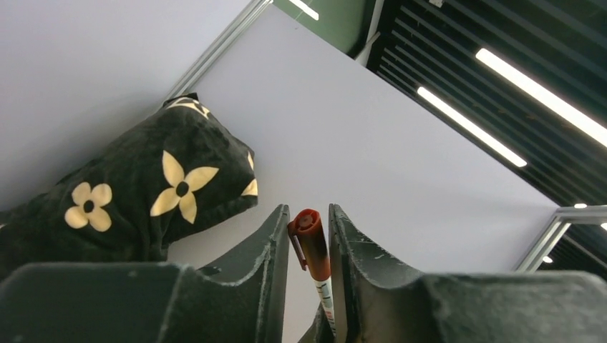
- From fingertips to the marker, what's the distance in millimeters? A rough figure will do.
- 23 millimetres
